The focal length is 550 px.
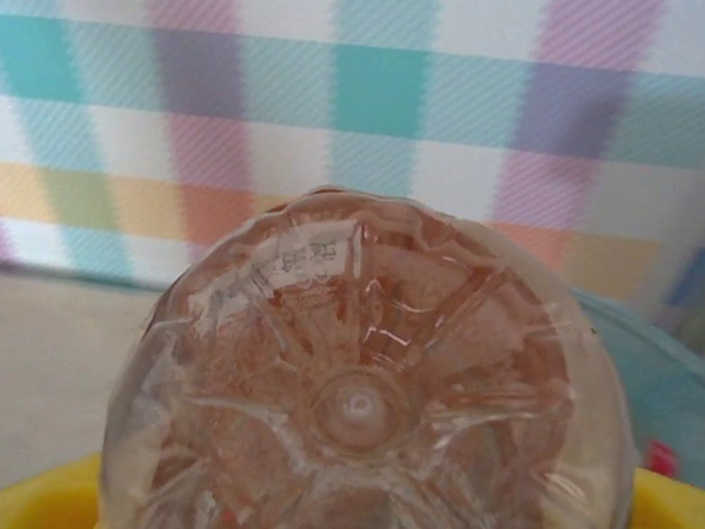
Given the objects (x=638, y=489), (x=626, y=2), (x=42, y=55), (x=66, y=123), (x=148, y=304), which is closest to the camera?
(x=638, y=489)

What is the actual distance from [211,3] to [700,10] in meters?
0.402

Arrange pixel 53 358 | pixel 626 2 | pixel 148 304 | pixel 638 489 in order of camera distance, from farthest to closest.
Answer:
pixel 148 304, pixel 53 358, pixel 626 2, pixel 638 489

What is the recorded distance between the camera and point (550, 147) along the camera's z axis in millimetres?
527

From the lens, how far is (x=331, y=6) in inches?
18.30

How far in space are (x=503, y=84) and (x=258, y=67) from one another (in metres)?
0.226

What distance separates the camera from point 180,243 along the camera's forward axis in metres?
0.676

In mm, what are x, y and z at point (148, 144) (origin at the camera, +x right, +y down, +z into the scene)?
(-223, -131, 586)

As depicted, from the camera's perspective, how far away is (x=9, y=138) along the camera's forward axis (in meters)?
0.606

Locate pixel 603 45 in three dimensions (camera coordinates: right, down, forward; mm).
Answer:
(209, -183, 459)

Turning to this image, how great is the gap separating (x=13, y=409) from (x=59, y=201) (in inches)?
9.81

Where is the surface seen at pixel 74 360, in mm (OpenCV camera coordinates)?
(-324, 112, 625)

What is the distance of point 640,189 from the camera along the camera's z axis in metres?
0.544

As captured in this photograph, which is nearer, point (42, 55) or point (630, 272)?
point (42, 55)

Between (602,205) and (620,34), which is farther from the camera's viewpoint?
(602,205)

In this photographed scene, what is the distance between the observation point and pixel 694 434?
12.69 inches

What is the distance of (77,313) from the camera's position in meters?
0.680

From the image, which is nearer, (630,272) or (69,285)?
(630,272)

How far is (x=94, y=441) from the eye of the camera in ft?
1.825

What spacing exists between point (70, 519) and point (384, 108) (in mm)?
494

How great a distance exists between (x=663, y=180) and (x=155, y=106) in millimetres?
509

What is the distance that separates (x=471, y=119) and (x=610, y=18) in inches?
5.39

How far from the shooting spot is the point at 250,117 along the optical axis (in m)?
0.547
